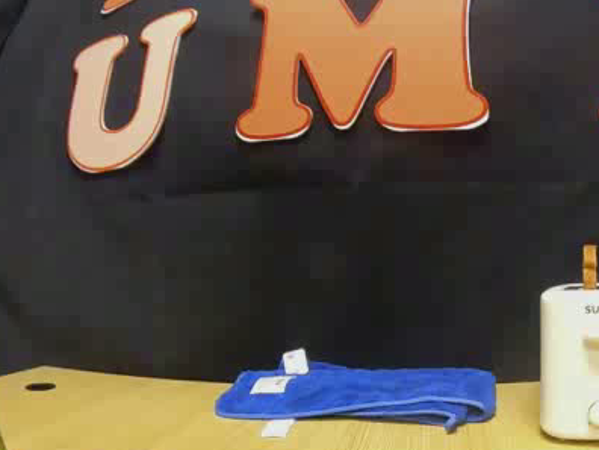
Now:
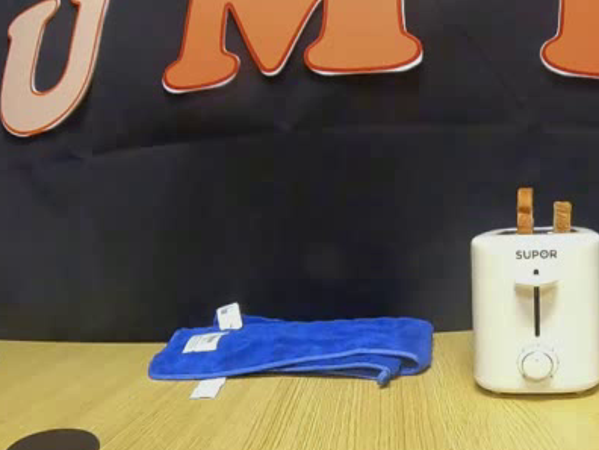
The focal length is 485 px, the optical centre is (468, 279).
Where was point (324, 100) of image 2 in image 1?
[394, 154]
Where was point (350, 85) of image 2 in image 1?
[419, 141]
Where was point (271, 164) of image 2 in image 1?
[343, 215]
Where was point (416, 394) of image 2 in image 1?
[483, 440]
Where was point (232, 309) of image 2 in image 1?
[298, 355]
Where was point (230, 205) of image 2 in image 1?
[301, 253]
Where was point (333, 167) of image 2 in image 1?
[403, 220]
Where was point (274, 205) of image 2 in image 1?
[345, 255]
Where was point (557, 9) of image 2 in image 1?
out of view
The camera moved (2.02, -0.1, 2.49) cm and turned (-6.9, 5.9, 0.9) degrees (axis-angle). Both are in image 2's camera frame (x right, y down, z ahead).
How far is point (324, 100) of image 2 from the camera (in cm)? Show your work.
In image 1: (394, 154)
Lens distortion: too large to triangulate
Estimated depth ≈ 59.4 cm
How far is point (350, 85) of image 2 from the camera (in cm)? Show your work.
In image 1: (419, 141)
Lens distortion: too large to triangulate
Estimated depth ≈ 59.2 cm
